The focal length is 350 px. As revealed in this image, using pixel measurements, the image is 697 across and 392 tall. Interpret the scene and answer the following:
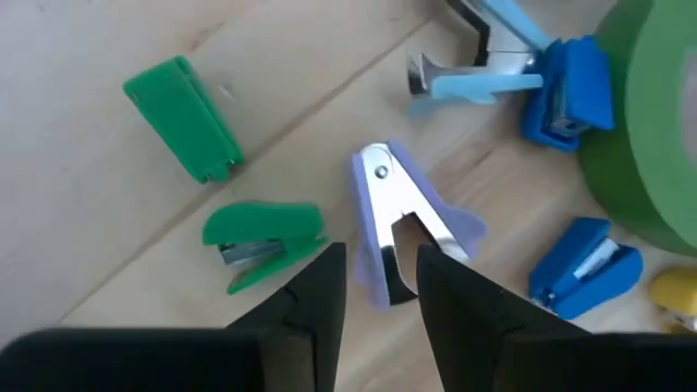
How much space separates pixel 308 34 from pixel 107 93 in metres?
0.073

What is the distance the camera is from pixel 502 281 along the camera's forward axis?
0.143 metres

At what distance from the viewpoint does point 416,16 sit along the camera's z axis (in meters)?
0.131

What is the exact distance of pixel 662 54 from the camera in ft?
0.384

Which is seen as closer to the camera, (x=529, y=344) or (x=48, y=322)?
(x=529, y=344)

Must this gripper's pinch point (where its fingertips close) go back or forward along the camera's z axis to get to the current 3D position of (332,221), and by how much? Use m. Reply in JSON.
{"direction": "forward", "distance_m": 0.024}

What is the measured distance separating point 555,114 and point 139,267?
0.513ft

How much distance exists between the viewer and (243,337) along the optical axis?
0.035 metres

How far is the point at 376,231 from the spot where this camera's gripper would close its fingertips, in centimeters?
1.4

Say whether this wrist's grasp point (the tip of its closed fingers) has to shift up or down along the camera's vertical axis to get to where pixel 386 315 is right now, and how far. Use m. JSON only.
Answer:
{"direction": "down", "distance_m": 0.027}

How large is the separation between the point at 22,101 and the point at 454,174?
0.154 metres

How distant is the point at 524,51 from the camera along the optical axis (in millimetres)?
123

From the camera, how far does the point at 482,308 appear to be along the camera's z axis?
6.6cm

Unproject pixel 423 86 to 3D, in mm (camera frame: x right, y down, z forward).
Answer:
(23, -35, 109)

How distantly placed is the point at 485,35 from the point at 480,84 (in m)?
0.020

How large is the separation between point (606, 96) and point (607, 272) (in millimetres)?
63

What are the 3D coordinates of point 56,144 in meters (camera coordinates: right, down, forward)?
(-0.101, -0.019, 0.121)

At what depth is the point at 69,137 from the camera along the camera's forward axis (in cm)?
12.1

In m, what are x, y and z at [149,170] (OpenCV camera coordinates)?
(-0.071, -0.010, 0.125)

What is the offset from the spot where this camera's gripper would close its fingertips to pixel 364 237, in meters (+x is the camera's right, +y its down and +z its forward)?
(-0.005, -0.004, 0.018)

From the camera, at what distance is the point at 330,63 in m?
0.129

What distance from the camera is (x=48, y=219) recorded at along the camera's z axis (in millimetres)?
122

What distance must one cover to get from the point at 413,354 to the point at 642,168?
0.348 feet

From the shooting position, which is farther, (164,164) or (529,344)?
(164,164)

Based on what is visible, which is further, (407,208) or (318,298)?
(407,208)
